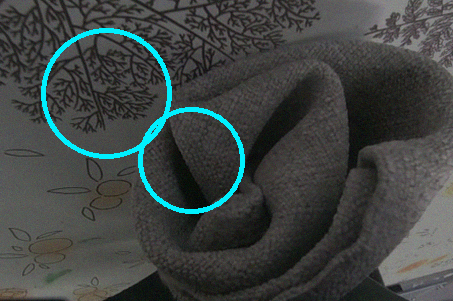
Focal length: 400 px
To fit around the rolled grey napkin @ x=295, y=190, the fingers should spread 70 millimeters.
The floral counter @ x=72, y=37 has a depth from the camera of 70 millimeters.
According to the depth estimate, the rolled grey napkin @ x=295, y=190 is 77 millimeters from the camera.
